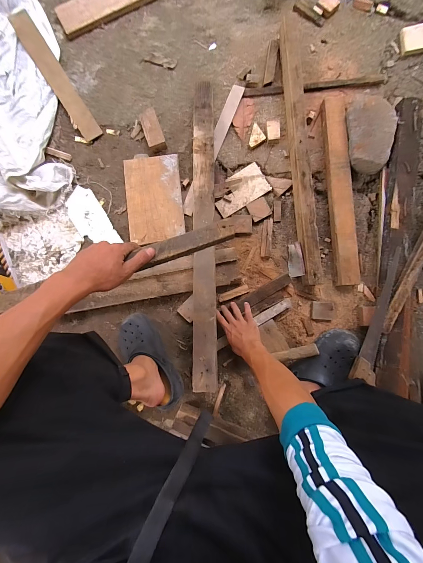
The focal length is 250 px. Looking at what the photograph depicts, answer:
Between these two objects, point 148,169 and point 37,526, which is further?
point 148,169

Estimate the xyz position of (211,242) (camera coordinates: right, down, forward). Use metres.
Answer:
(0.001, -0.068, 0.441)

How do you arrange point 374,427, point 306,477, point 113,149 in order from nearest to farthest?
1. point 306,477
2. point 374,427
3. point 113,149

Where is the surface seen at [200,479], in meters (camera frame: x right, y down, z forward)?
(-0.017, 0.288, 0.367)

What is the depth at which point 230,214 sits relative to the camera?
787 millimetres

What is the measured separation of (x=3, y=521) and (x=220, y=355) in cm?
53.1

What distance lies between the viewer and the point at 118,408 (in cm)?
42.2

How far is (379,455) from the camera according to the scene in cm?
41.1

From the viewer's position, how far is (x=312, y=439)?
0.32 metres

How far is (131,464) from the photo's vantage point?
0.38 m

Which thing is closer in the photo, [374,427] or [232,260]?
[374,427]

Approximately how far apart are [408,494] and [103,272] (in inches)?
21.77

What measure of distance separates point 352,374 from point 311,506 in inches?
17.71

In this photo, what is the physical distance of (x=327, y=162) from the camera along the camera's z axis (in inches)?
29.62

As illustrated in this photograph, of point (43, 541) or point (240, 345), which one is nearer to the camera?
point (43, 541)

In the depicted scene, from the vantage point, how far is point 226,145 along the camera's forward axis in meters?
0.78

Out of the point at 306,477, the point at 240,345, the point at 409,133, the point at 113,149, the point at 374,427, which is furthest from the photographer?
the point at 113,149

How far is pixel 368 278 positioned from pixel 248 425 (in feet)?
1.83

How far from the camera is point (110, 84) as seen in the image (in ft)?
2.66

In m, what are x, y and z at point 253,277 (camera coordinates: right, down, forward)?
(0.127, -0.013, 0.758)

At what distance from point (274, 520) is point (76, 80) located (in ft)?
3.95

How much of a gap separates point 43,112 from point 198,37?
551 mm

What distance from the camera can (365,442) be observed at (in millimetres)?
432
